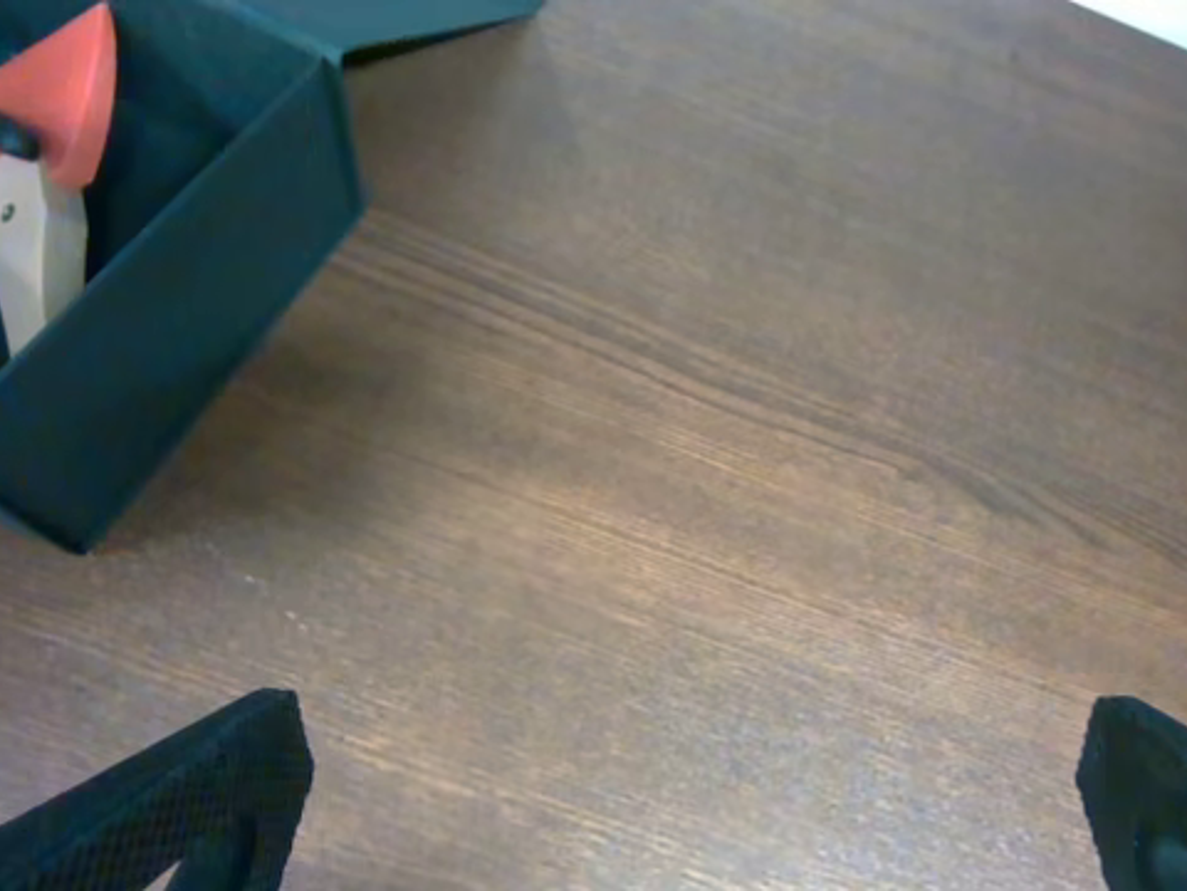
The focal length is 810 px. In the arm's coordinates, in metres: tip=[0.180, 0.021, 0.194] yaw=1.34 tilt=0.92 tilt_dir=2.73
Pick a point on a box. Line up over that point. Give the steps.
Box: at (223, 199)
Where the gripper would land: (558, 807)
Gap right in the picture ≈ -0.132 m
Gap up in the picture ≈ 0.181 m
Picture right, in the arm's axes = (cos(yaw), sin(yaw)) = (cos(1.34), sin(1.34)) = (0.229, 0.973)
Picture up, in the arm's axes = (-sin(yaw), cos(yaw)) = (-0.973, 0.229)
Move = gap right × picture right + gap up × picture up = -0.132 × (0.229, 0.973) + 0.181 × (-0.973, 0.229) = (-0.206, -0.087) m
Goal = tip + move = (0.180, 0.021) + (-0.206, -0.087) = (-0.026, -0.066) m
Distance to move = √((-0.206)² + (-0.087)²) = 0.224 m
Lined up before moving (within 0.02 m)? 0.224 ≥ 0.02, so no
